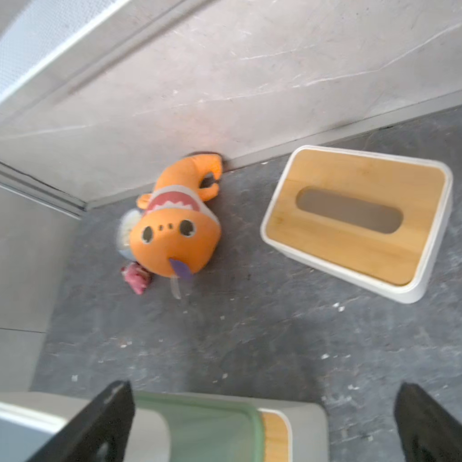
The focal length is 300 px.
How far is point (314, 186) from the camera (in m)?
0.35
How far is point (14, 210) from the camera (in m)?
0.67
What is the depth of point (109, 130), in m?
0.51
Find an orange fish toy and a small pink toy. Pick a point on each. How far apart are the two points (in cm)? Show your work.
Orange fish toy: pixel (177, 231), depth ≈ 40.4 cm
Small pink toy: pixel (137, 277), depth ≈ 50.2 cm
Gap in the image plane ≈ 12.0 cm
Depth gap = 50.2 − 40.4 = 9.8 cm
Total distance = √(gap in the image plane² + depth gap²) = √(12.0² + 9.8²) = 15.5 cm
